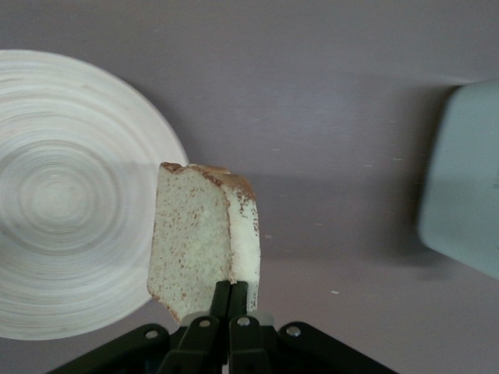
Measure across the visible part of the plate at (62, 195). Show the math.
Actual size ≈ 29.4 cm
Edges: (94, 67), (94, 329)
Size in pixels = 329 - 67 = 262 px
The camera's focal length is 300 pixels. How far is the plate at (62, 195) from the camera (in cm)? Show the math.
Distance = focal length × actual size / size in pixels = 300 × 29.4 / 262 = 33.7 cm
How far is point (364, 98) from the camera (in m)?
0.41
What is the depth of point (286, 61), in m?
0.38
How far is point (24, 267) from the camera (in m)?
0.34
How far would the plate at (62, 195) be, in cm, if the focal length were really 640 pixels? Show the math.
Distance = focal length × actual size / size in pixels = 640 × 29.4 / 262 = 71.8 cm
